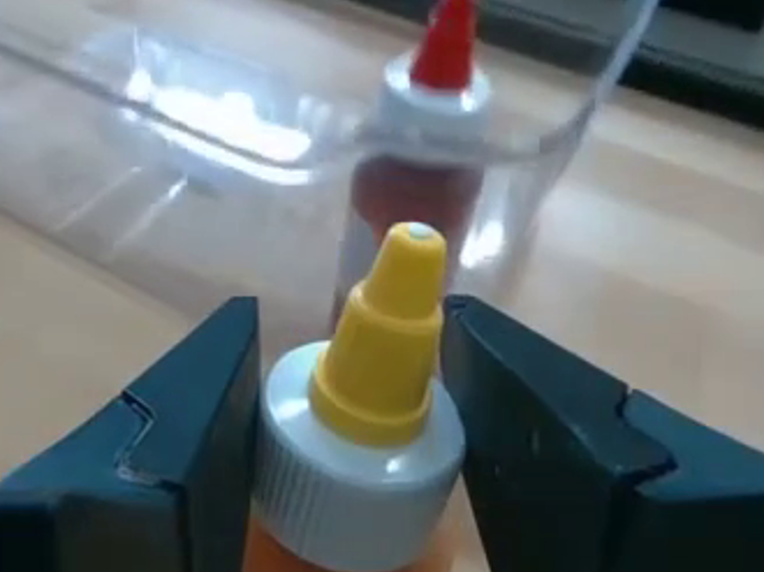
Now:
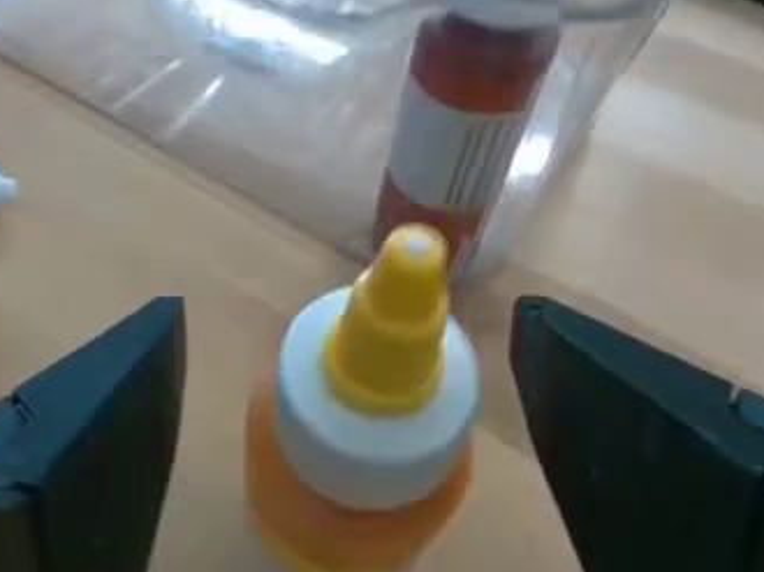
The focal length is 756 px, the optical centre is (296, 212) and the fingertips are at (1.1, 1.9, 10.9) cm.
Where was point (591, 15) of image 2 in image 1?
[508, 156]
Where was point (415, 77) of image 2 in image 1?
[356, 210]
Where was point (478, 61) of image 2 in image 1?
[411, 197]
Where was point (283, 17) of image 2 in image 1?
[229, 152]
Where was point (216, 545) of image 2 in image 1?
out of view
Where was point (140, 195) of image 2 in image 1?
[95, 322]
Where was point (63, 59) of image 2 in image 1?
[18, 188]
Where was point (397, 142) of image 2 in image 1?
[342, 267]
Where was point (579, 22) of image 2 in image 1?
[499, 161]
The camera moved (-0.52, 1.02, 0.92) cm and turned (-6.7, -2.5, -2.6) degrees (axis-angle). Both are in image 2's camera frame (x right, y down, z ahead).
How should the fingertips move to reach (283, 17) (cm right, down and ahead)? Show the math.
Match in image 1: (229, 152)
Lens distortion: small
With the camera's turn undone = (229, 152) rotated by (6.7, 2.5, 2.6) degrees = (266, 60)
Shift in y = 60 - 17 = 43 px
Pixels from centre = 60 - 212 = -152 px
Depth = (focal length * move down - pixels from centre * move ahead) / shift = (756 * 1.02 - (-152) * 0.92) / 43 = (771.12 - (-139.84)) / 43 = 910.96 / 43 = 21.2 cm
Right of the camera = (x - centre x) * depth / focal length = (283 - 296) * 21.2 / 756 = -0.4 cm
Down from the camera = (y - centre y) * depth / focal length = (17 - 212) * 21.2 / 756 = -5.5 cm
From the fingertips = (right, down, depth) - fingertips = (-0.4, -5.5, 21.2) - (1.1, 1.9, 10.9) = (-1.5, -7.4, 10.3) cm
Between the fingers? no
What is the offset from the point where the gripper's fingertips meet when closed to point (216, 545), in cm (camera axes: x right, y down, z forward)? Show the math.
Match in image 1: out of view, so can't triangulate
Depth by eye ≈ 17.4 cm
Right of the camera = (x - centre x) * depth / focal length = (216 - 296) * 17.4 / 756 = -1.8 cm
Down from the camera = (y - centre y) * depth / focal length = (545 - 212) * 17.4 / 756 = 7.7 cm
From the fingertips = (right, down, depth) - fingertips = (-1.8, 7.7, 17.4) - (1.1, 1.9, 10.9) = (-2.9, 5.8, 6.5) cm
Between the fingers? no
